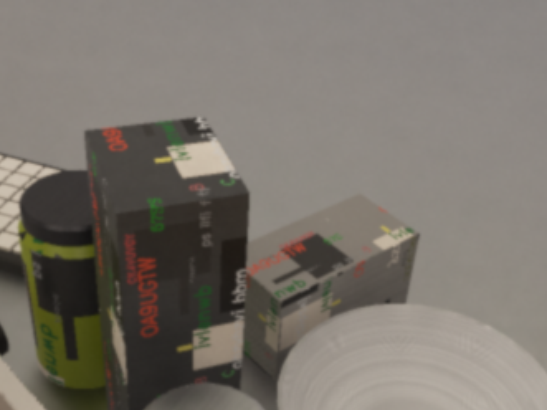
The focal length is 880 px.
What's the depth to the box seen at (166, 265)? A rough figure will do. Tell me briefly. Maybe 17 inches.
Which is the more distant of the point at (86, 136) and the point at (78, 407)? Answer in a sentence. The point at (78, 407) is deeper.
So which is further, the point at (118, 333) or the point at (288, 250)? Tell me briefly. The point at (288, 250), by depth.
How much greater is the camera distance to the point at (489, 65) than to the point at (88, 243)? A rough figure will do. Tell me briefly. About 21 inches further away.
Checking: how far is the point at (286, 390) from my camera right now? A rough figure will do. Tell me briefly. Maybe 22 inches.
